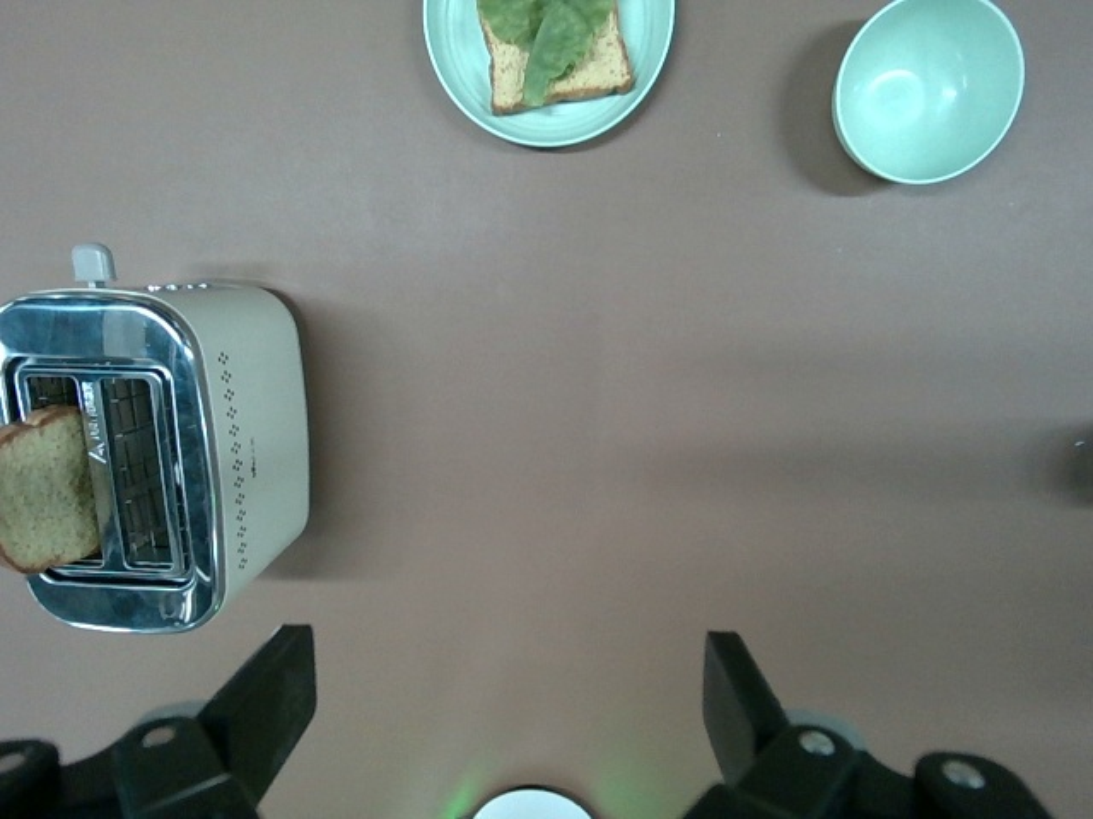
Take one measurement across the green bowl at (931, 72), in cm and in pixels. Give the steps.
Physical size ≈ 13.6 cm
Edge pixels: (834, 92), (1022, 92)
Size in pixels = 1022 - 834 = 188 px
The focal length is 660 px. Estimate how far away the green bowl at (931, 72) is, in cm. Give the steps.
Distance = focal length × physical size / size in pixels = 660 × 13.6 / 188 = 47.7 cm
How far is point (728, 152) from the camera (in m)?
0.556
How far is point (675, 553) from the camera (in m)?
0.638
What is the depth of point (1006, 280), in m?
0.567
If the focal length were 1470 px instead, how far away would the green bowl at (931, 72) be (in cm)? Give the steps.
Distance = focal length × physical size / size in pixels = 1470 × 13.6 / 188 = 106.3 cm
